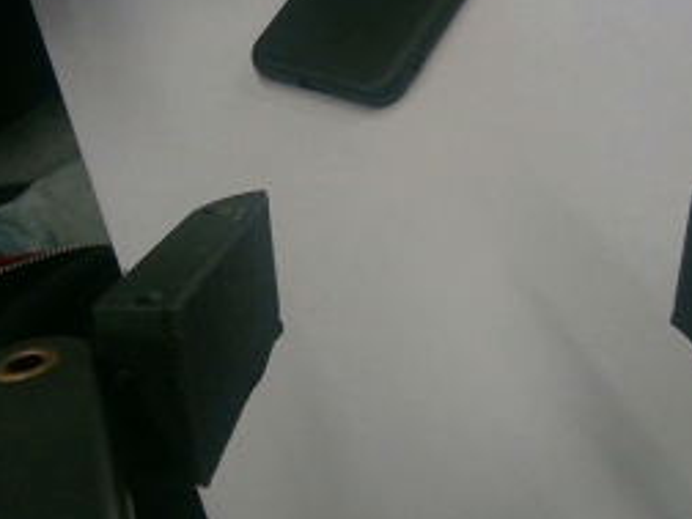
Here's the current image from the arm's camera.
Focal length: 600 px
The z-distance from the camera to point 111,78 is 314 mm.
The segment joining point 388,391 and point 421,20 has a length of 142 mm.
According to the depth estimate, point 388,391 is 180 mm from the camera.
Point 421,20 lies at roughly 228 mm from the camera.
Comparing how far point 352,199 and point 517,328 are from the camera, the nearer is point 517,328.
